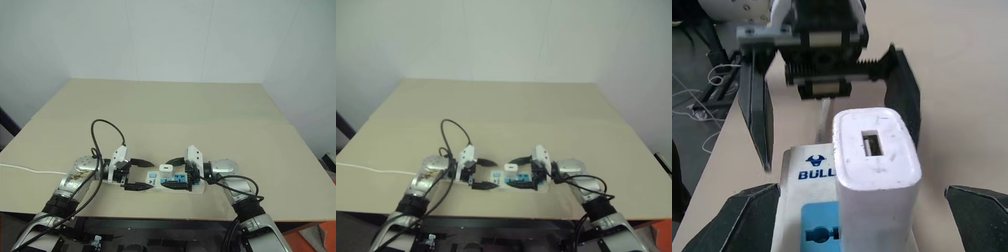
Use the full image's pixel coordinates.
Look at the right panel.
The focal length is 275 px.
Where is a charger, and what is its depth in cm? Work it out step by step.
Location: (876, 187)
Opposite edges: (837, 194), (918, 188)
Span in pixels = sqrt((918 - 837)^2 + (194 - 188)^2) = 81 px
True span: about 2.2 cm
Depth = focal length * true span / span in pixels = 275 * 2.2 / 81 = 7.5 cm
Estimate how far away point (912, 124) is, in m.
0.133
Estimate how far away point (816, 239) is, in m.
0.107
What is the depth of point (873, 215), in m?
0.079
